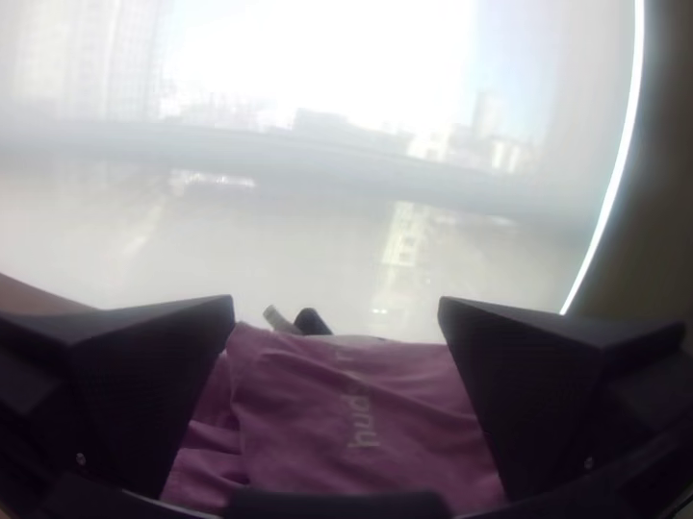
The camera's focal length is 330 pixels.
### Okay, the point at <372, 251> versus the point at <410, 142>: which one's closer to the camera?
the point at <410, 142>

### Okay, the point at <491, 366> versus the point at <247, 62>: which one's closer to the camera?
the point at <491, 366>

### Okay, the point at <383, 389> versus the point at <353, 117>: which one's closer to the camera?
the point at <383, 389>

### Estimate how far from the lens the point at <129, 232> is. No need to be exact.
approximately 400 mm

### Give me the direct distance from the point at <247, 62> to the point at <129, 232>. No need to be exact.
approximately 287 mm

